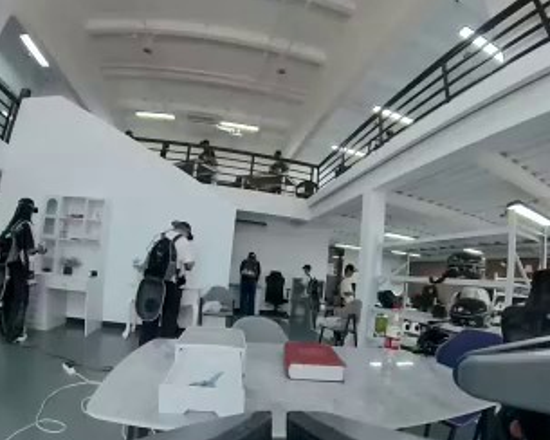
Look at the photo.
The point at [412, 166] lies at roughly 2.99 meters from the camera.
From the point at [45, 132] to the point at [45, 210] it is 1.18 meters.
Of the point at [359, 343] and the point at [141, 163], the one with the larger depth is the point at [141, 163].
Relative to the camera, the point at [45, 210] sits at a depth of 3.25 meters.
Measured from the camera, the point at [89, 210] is 3.45 meters away.
